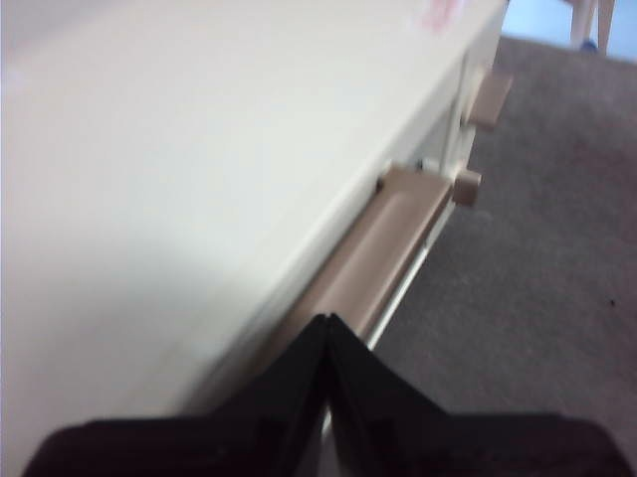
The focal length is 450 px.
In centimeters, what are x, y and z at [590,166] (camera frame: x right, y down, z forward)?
(25.9, -7.1, 44.5)

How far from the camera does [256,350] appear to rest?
13.6 cm

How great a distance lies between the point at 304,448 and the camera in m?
0.089

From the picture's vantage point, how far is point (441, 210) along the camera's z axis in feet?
0.589

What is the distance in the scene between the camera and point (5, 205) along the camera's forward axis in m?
0.164

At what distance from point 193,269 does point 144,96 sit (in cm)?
10.7

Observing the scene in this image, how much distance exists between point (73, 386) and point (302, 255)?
7.2cm

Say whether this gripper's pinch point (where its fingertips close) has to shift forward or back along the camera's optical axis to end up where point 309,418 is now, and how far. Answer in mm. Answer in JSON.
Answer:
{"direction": "back", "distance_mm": 28}

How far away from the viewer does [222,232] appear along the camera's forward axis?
15.0 cm

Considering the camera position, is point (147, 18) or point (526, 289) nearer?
point (147, 18)

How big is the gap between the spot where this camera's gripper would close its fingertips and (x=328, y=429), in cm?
19.5

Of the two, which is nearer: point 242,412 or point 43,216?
point 242,412

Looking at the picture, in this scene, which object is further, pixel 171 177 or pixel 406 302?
pixel 406 302

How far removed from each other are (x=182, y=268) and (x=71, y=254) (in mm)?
39

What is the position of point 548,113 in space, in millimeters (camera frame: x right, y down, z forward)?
(245, -138, 501)

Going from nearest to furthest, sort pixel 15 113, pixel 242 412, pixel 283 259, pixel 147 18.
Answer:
1. pixel 242 412
2. pixel 283 259
3. pixel 15 113
4. pixel 147 18

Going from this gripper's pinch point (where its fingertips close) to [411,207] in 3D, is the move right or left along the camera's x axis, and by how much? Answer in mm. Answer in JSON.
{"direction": "right", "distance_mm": 31}

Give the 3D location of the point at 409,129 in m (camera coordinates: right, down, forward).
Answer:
(0.035, -0.046, 0.191)

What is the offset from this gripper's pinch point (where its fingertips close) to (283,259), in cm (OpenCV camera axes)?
(-1.4, -2.3, 1.8)

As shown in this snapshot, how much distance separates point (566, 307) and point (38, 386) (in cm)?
34.8

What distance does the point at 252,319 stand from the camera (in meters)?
0.131

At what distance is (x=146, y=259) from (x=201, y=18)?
0.171 meters

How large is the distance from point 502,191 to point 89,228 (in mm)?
375

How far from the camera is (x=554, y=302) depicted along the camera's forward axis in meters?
0.353

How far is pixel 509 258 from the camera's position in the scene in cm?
38.1

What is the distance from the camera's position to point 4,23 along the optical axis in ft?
0.873

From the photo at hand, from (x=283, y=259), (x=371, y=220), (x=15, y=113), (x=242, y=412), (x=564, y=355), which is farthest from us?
(x=564, y=355)
